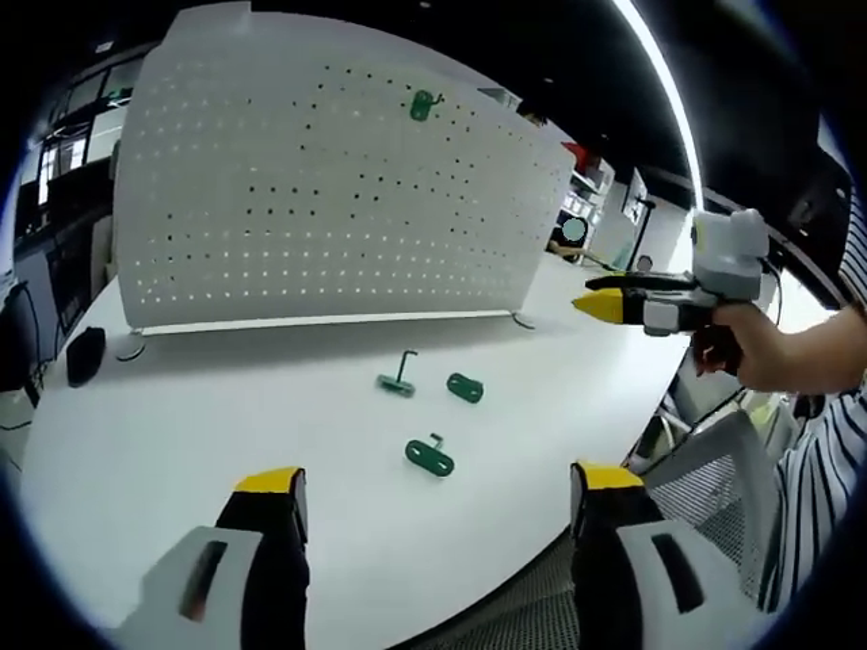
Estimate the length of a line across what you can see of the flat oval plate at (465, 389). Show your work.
Real size ≈ 4.4 cm
Opposite edges: (447, 378), (481, 395)
Size in the image = √((481 − 447)² + (395 − 378)²) = 38 px
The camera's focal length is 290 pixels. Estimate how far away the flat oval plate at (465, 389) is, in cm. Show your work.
Depth = focal length × real size / size in the image = 290 × 4.4 / 38 = 33.6 cm
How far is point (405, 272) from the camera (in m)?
0.414
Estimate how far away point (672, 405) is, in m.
0.935
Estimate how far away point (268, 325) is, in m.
0.341
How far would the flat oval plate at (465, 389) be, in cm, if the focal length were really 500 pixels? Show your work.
Depth = focal length × real size / size in the image = 500 × 4.4 / 38 = 57.9 cm
